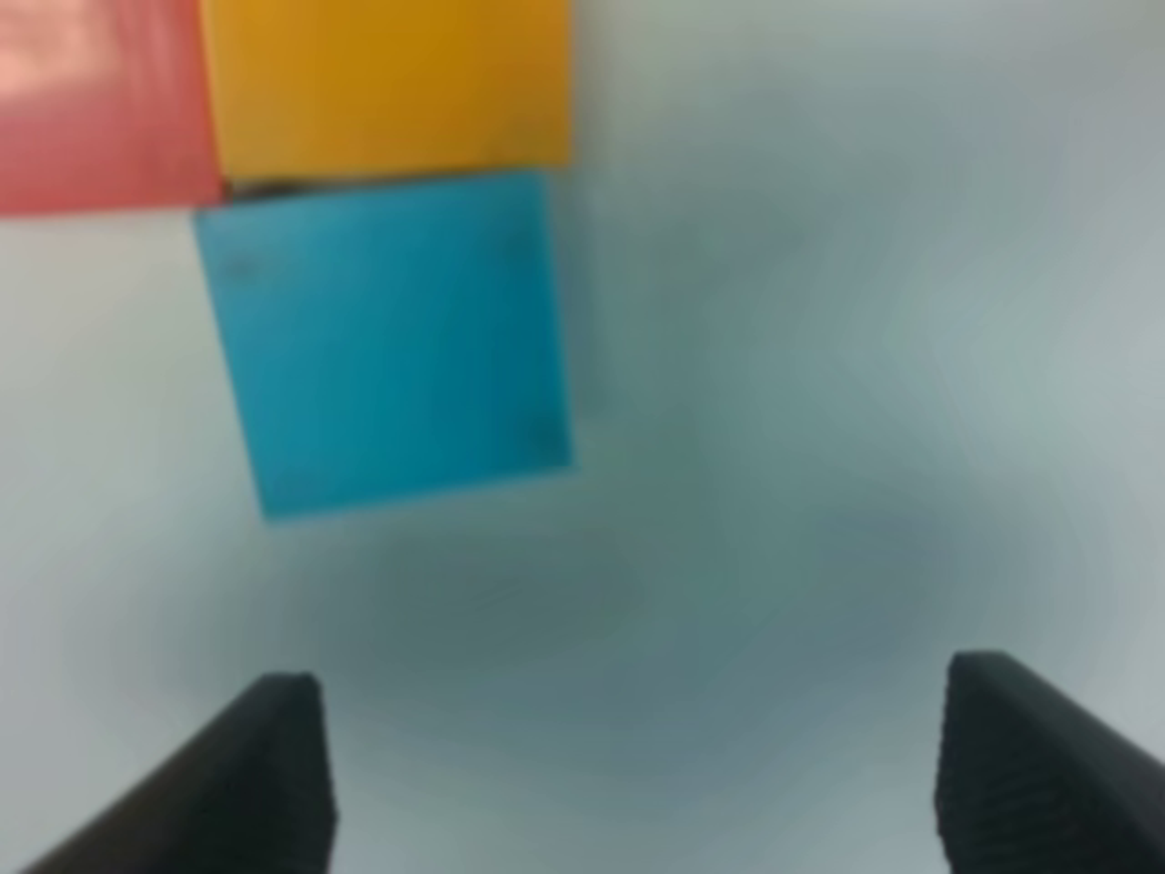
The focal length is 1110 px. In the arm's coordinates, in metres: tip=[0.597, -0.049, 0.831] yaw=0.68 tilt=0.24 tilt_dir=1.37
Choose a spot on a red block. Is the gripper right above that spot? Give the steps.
Red block: pixel (102, 77)
Going straight down, the gripper lands at: (512, 520)
Error right in the picture ≈ -0.050 m
Error up in the picture ≈ 0.066 m
Picture right, in the arm's axes = (cos(yaw), sin(yaw)) = (cos(0.68), sin(0.68)) = (0.778, 0.629)
Picture up, in the arm's axes = (-sin(yaw), cos(yaw)) = (-0.629, 0.778)
Move = error right * picture right + error up * picture up = -0.050 * (0.778, 0.629) + 0.066 * (-0.629, 0.778) = (-0.080, 0.020) m
Goal = tip + move = (0.597, -0.049) + (-0.080, 0.020) = (0.517, -0.029) m
Distance to move = sqrt((-0.080)^2 + 0.020^2) = 0.082 m
Lined up (within 0.02 m)? 0.082 >= 0.02, so no
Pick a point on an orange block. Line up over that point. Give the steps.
Orange block: pixel (330, 90)
Going straight down, the gripper lands at: (512, 520)
Error right in the picture ≈ -0.027 m
Error up in the picture ≈ 0.064 m
Picture right, in the arm's axes = (cos(yaw), sin(yaw)) = (cos(0.68), sin(0.68)) = (0.778, 0.629)
Picture up, in the arm's axes = (-sin(yaw), cos(yaw)) = (-0.629, 0.778)
Move = error right * picture right + error up * picture up = -0.027 * (0.778, 0.629) + 0.064 * (-0.629, 0.778) = (-0.061, 0.033) m
Goal = tip + move = (0.597, -0.049) + (-0.061, 0.033) = (0.536, -0.016) m
Distance to move = sqrt((-0.061)^2 + 0.033^2) = 0.069 m
Lined up before moving (within 0.02 m)? 0.069 >= 0.02, so no
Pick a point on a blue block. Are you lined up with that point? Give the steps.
Blue block: pixel (386, 314)
Going straight down, the gripper lands at: (512, 520)
Error right in the picture ≈ -0.021 m
Error up in the picture ≈ 0.040 m
Picture right, in the arm's axes = (cos(yaw), sin(yaw)) = (cos(0.68), sin(0.68)) = (0.778, 0.629)
Picture up, in the arm's axes = (-sin(yaw), cos(yaw)) = (-0.629, 0.778)
Move = error right * picture right + error up * picture up = -0.021 * (0.778, 0.629) + 0.040 * (-0.629, 0.778) = (-0.041, 0.018) m
Goal = tip + move = (0.597, -0.049) + (-0.041, 0.018) = (0.556, -0.031) m
Distance to move = sqrt((-0.041)^2 + 0.018^2) = 0.045 m
Lined up (within 0.02 m)? 0.045 >= 0.02, so no
